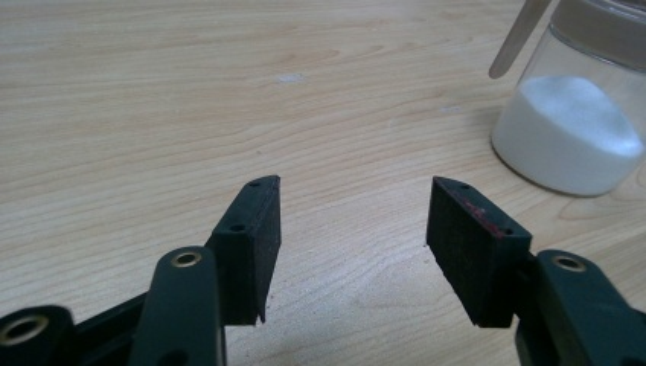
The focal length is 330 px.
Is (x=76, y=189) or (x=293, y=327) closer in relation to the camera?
(x=293, y=327)

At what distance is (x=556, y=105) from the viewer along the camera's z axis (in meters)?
0.178

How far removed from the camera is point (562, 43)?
0.172 m

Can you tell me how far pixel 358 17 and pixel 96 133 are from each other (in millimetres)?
297

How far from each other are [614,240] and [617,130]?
57 mm

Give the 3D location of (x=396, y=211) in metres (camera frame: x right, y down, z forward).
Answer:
(0.039, 0.015, 0.174)

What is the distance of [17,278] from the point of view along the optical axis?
0.429ft

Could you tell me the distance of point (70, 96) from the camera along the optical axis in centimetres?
21.9

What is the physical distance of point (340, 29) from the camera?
1.126 feet

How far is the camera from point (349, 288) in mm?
140

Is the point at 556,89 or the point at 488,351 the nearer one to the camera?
the point at 488,351

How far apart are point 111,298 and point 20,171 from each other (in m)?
0.099

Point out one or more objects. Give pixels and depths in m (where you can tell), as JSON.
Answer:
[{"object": "stick", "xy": [517, 35]}, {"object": "jar", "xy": [569, 115], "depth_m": 0.176}]

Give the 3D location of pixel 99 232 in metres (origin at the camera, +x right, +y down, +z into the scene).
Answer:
(-0.101, 0.022, 0.149)

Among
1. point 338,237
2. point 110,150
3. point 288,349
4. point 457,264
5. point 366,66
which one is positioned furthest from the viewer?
point 366,66

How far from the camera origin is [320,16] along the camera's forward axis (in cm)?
36.6

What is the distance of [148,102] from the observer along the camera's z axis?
0.222 meters
